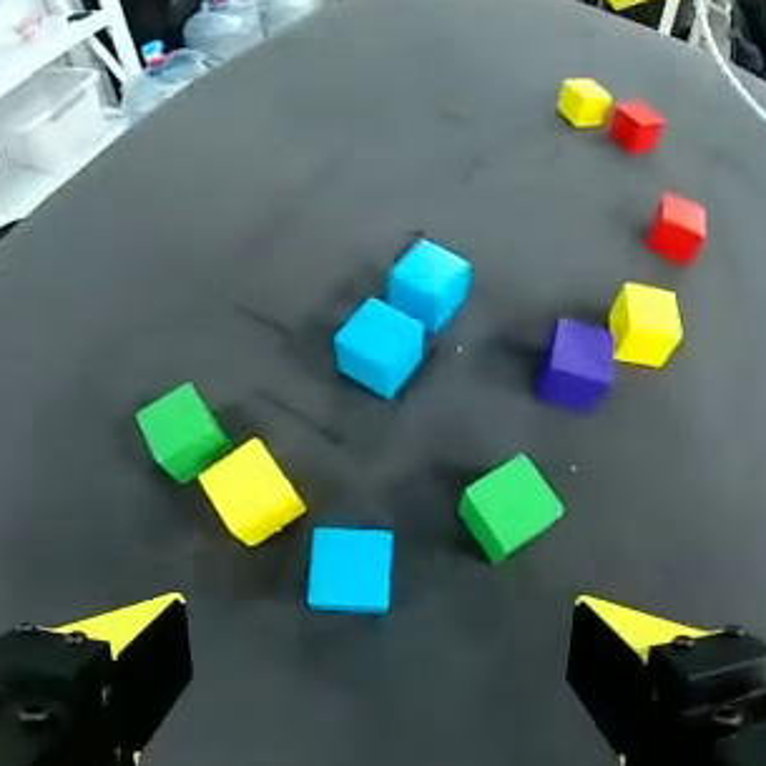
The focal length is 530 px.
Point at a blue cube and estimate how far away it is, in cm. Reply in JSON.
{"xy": [350, 561], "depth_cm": 19.3}
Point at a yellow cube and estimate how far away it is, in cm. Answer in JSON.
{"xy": [244, 485], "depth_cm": 20.8}
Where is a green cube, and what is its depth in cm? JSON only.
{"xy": [508, 506], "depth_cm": 20.0}
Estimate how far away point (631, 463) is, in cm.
23.6
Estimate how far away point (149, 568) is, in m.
0.220
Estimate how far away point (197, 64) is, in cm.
114.3
